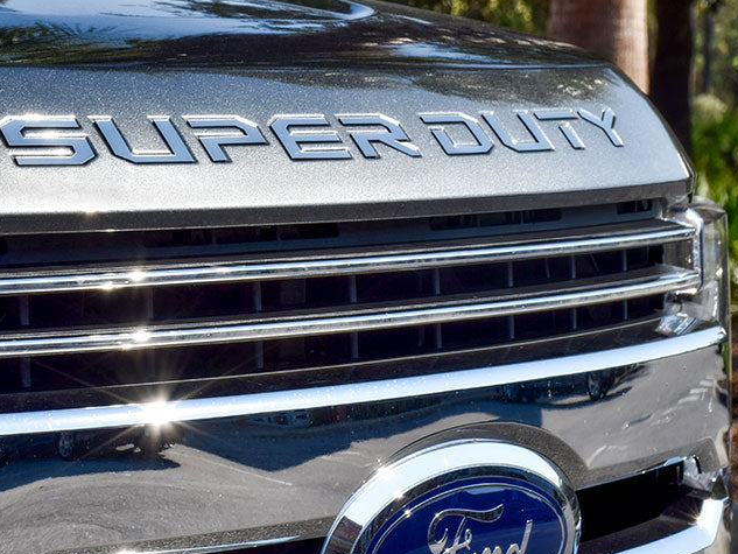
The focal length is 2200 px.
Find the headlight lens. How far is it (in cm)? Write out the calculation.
Pixel: (708, 268)
Edges: (698, 324), (710, 200)
Apparent span = √((710 − 698)² + (324 − 200)²) = 125 px
Physical span ≈ 12.0 cm
Distance from the camera = focal length × physical span ÷ apparent span = 2200 × 12.0 ÷ 125 = 211.2 cm
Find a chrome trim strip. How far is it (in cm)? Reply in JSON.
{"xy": [225, 270], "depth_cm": 167.4}
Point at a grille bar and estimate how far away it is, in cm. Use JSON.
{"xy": [250, 329], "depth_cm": 168.4}
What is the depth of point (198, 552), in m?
1.67
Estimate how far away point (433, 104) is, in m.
1.86
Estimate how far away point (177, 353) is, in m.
1.69
